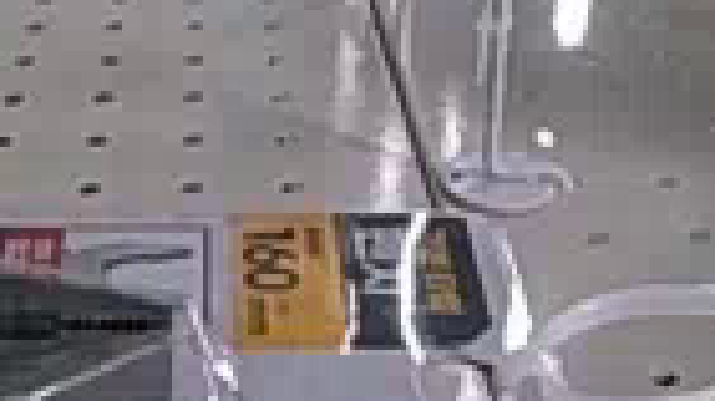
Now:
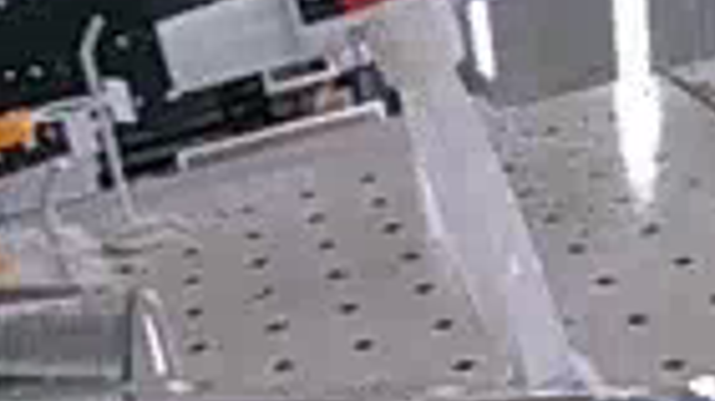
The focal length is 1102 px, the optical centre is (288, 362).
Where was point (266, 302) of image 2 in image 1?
out of view
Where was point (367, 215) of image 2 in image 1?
out of view
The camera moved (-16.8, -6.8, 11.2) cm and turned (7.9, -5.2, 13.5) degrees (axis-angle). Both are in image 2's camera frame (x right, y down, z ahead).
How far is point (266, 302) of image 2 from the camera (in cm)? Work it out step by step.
In image 1: out of view, so can't triangulate
Estimated depth: about 42.7 cm
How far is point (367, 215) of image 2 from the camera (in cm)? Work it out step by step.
In image 1: out of view, so can't triangulate
Estimated depth: about 47.2 cm
